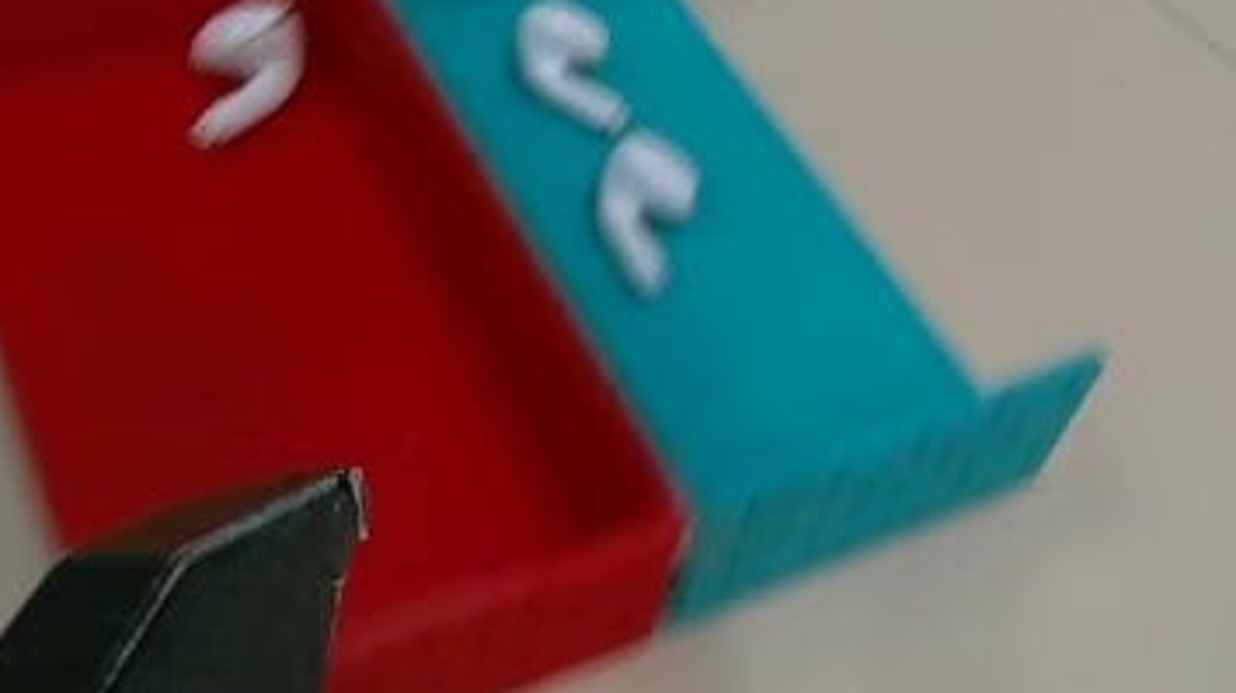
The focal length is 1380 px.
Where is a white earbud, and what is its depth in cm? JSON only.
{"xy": [255, 40], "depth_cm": 28.0}
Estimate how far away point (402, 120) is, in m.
0.264
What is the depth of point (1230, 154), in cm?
37.1
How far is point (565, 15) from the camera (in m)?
0.309
